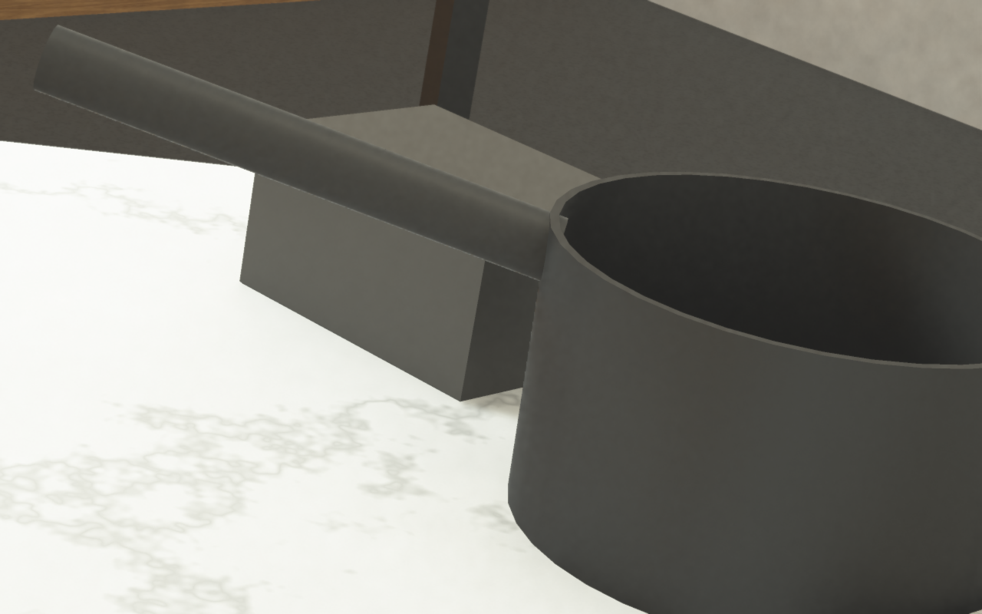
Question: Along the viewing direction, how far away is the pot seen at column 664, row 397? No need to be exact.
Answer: 77 cm.

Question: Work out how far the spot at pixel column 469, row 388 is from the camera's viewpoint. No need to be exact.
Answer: About 92 cm from the camera.

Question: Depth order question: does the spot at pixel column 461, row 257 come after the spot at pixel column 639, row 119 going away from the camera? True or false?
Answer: False.

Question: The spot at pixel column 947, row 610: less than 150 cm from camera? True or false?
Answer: True.

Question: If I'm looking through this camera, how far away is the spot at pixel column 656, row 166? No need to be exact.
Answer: The camera is 352 cm from the spot at pixel column 656, row 166.

